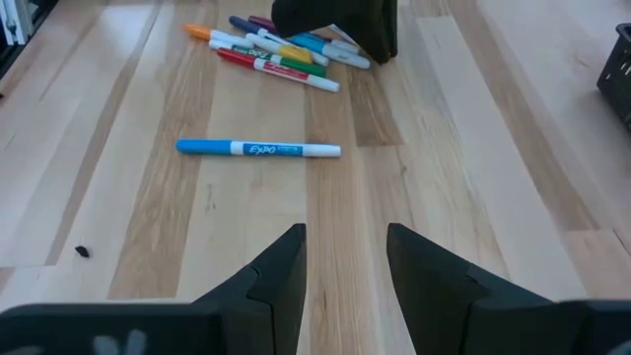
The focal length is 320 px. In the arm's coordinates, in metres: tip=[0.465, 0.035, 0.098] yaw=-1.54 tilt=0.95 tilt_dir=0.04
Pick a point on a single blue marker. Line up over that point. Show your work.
Single blue marker: pixel (258, 149)
Where the gripper would land: (335, 306)
Error right in the picture ≈ -0.059 m
Error up in the picture ≈ 0.119 m
Picture right, in the arm's axes = (cos(yaw), sin(yaw)) = (cos(-1.54), sin(-1.54)) = (0.031, -1.000)
Picture up, in the arm's axes = (-sin(yaw), cos(yaw)) = (1.000, 0.031)
Move = error right · picture right + error up · picture up = -0.059 · (0.031, -1.000) + 0.119 · (1.000, 0.031) = (0.117, 0.063) m
Goal = tip + move = (0.465, 0.035) + (0.117, 0.063) = (0.582, 0.098) m
Length of the move = √(0.117² + 0.063²) = 0.133 m
Lined up to begin with (within 0.02 m)? 0.133 ≥ 0.02, so no
